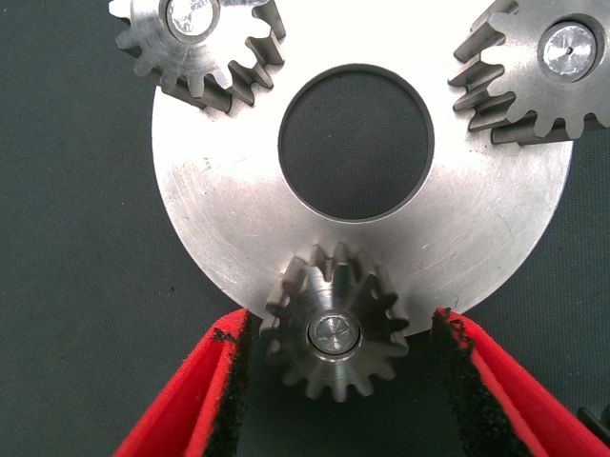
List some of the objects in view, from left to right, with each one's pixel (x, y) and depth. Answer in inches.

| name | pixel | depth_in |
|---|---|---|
| metal gear | [201, 53] | 3.6 |
| metal gear | [332, 320] | 3.9 |
| metal gear | [534, 71] | 3.4 |

